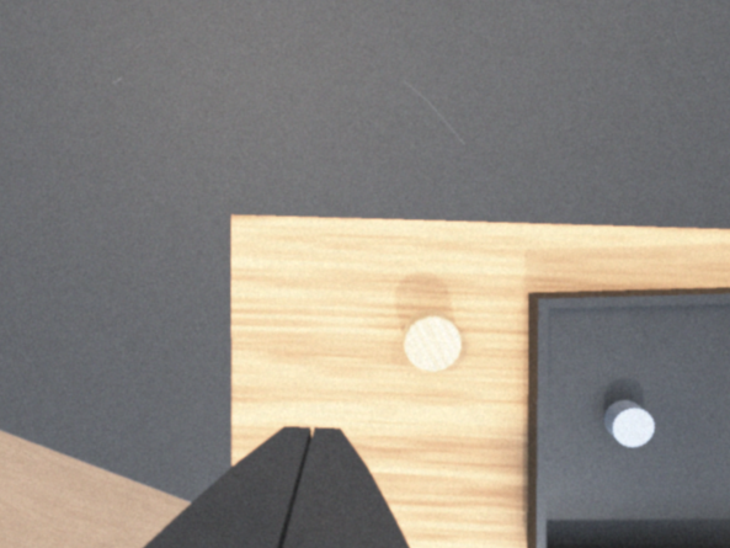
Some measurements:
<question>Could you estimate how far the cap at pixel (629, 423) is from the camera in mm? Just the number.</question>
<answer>342</answer>
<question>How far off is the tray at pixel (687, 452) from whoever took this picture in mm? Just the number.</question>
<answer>357</answer>
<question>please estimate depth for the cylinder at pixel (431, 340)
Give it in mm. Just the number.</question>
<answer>335</answer>
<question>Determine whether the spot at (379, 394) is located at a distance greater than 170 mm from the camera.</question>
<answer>Yes</answer>
